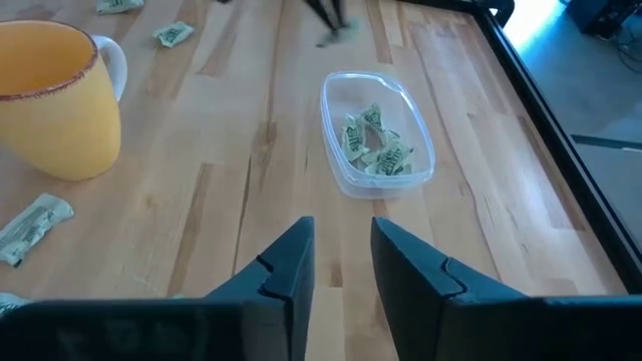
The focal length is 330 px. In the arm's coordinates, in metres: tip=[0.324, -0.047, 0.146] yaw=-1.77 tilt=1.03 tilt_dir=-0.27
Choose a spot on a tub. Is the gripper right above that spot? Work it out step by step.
Tub: at (376, 141)
Where the gripper would land: (306, 341)
Error right in the image: about 0.069 m
Error up in the image: about 0.198 m
Image right, in the arm's axes = (cos(yaw), sin(yaw)) = (cos(-1.77), sin(-1.77)) = (-0.198, -0.980)
Image up, in the arm's axes = (-sin(yaw), cos(yaw)) = (0.980, -0.198)
Move = error right * image right + error up * image up = 0.069 * (-0.198, -0.980) + 0.198 * (0.980, -0.198) = (0.180, -0.107) m
Goal = tip + move = (0.324, -0.047) + (0.180, -0.107) = (0.504, -0.154) m
Length of the move = sqrt(0.180^2 + (-0.107)^2) = 0.209 m
Lined up (within 0.02 m)? 0.209 >= 0.02, so no
